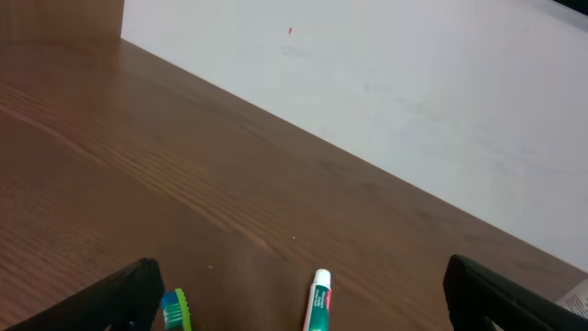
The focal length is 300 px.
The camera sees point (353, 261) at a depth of 36.6 cm.
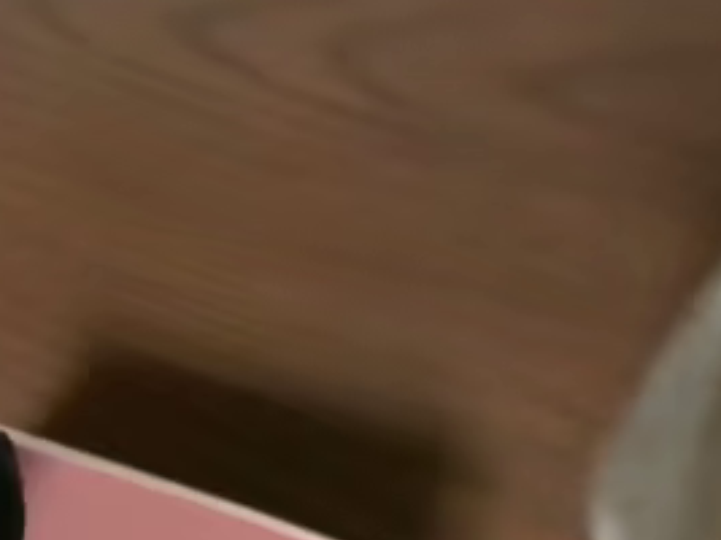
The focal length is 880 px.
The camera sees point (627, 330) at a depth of 37.0 cm.
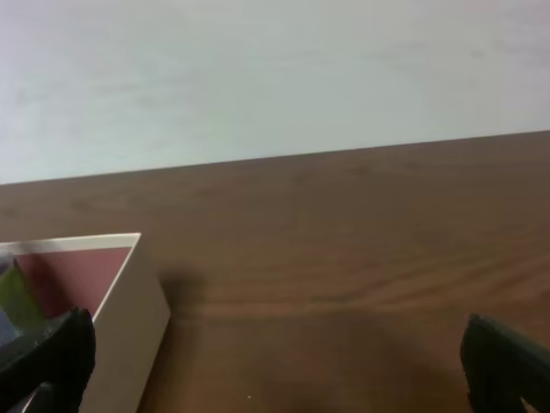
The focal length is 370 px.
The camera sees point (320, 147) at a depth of 61.2 cm.
